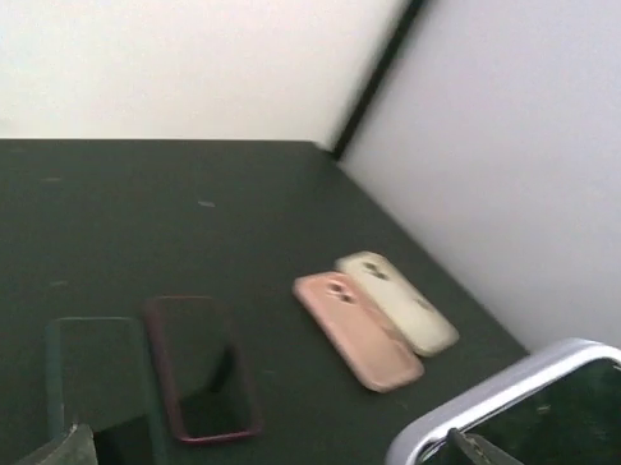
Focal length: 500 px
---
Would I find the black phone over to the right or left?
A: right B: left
B: left
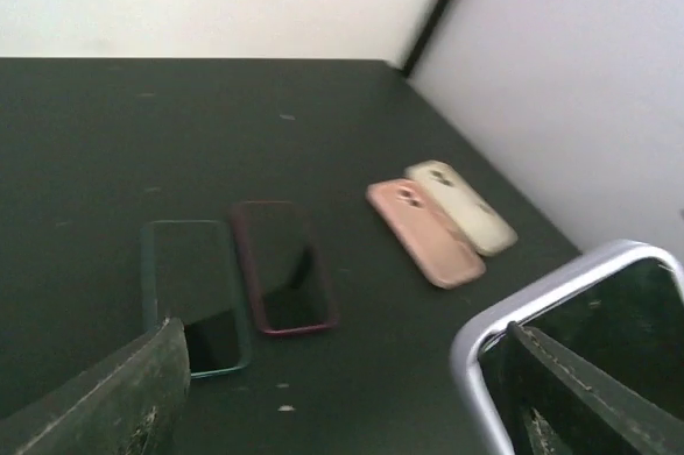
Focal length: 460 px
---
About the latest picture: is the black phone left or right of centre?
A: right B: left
B: left
